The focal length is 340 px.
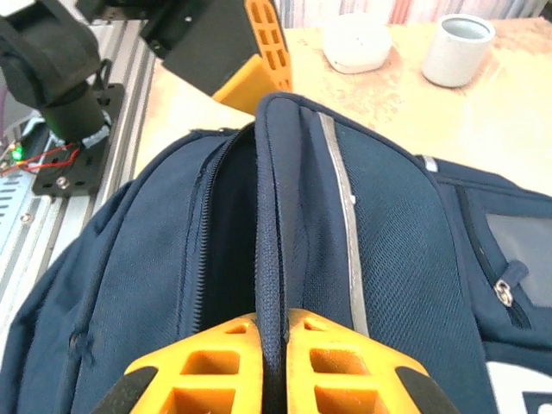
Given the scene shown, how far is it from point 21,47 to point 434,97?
49.4cm

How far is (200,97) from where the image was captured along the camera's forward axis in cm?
49.0

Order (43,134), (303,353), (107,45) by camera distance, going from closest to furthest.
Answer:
(303,353) < (43,134) < (107,45)

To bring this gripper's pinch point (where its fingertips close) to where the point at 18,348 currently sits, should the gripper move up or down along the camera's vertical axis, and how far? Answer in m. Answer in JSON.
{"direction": "down", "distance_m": 0.071}

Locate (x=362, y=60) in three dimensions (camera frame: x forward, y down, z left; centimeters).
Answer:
(50.6, -21.9, -12.9)

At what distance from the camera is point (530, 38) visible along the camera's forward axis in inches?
23.38

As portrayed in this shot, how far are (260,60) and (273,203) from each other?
10.0 centimetres

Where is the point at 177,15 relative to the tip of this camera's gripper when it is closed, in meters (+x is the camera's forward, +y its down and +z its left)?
(0.063, -0.125, 0.048)

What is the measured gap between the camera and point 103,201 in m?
0.37

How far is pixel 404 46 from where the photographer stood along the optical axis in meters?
0.57

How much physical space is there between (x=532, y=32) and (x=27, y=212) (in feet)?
2.76

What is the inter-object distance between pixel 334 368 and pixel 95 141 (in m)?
0.43

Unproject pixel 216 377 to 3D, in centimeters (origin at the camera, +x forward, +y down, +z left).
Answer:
(6.1, 3.1, 1.1)

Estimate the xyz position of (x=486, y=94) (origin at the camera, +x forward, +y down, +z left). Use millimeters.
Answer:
(493, -165, -308)

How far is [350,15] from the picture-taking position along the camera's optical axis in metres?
0.53

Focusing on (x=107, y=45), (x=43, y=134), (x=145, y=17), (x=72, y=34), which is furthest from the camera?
(x=107, y=45)

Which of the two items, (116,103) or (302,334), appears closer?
(302,334)

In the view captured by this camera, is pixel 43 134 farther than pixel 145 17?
Yes

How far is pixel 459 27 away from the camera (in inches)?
18.96

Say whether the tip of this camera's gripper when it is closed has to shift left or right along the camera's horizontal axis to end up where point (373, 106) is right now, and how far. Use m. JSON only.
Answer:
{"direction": "right", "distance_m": 0.134}

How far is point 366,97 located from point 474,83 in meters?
0.18

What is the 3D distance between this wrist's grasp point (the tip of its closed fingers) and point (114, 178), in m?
0.36

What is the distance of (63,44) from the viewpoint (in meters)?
0.32

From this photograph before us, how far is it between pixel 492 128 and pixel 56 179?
54.7cm

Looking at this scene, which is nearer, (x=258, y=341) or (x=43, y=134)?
(x=258, y=341)

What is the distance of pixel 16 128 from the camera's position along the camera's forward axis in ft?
1.40

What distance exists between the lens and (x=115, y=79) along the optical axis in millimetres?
512
